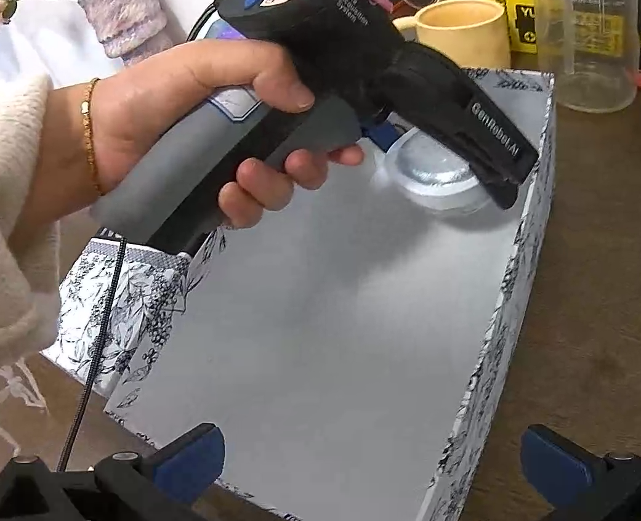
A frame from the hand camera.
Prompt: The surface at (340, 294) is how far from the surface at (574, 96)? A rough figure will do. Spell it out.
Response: Twenty-eight centimetres.

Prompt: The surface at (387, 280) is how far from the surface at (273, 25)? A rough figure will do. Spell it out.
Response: Seventeen centimetres.

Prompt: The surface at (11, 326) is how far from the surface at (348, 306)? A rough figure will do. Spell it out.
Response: Nineteen centimetres.

